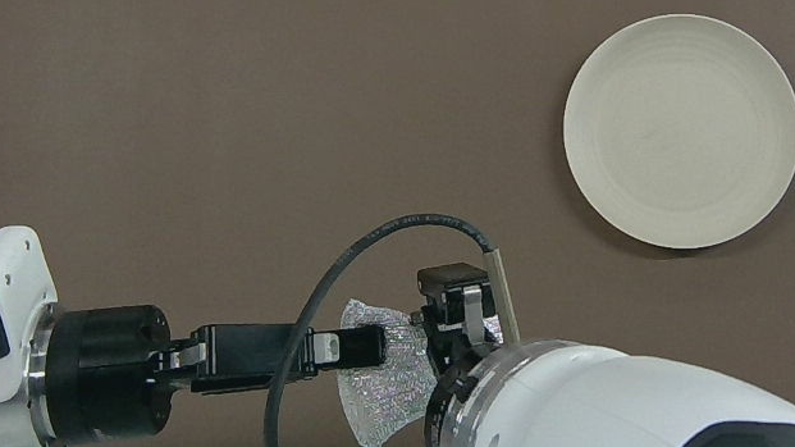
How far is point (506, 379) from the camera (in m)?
0.327
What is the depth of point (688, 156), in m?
0.848
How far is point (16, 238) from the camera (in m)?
0.471
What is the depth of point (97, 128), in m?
0.854
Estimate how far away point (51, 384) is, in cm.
48.1
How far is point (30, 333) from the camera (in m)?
0.471
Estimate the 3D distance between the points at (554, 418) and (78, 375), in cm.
31.8
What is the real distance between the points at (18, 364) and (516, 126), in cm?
49.9
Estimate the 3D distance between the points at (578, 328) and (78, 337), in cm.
47.5
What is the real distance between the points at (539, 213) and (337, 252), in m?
0.199
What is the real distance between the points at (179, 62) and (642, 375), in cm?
73.2
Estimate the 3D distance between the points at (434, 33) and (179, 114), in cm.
26.1
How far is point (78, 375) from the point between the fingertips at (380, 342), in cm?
16.3
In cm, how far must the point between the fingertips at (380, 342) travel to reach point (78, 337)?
16.4
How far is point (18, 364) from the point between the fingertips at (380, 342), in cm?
19.0
